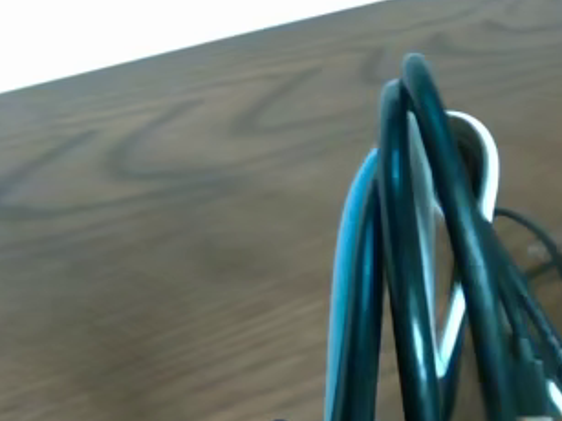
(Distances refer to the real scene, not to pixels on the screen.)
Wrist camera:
### What is the Euclidean distance between the point at (140,354) and the point at (248,409)? Roughly is fine.
Taking depth into account, the point at (140,354) and the point at (248,409) are 76 mm apart.

### I'm trying to figure out if the point at (22,8) or the point at (301,74) is closer to the camera. Which?
Of the point at (22,8) and the point at (301,74), the shallower in depth is the point at (22,8).

### the depth at the point at (26,365)? Roughly is fine.
Seen from the camera, the point at (26,365) lies at a depth of 363 mm.

### Is the point at (315,63) at a shallower depth than the point at (24,337)? Write 1 for yes and 0 for no.
0

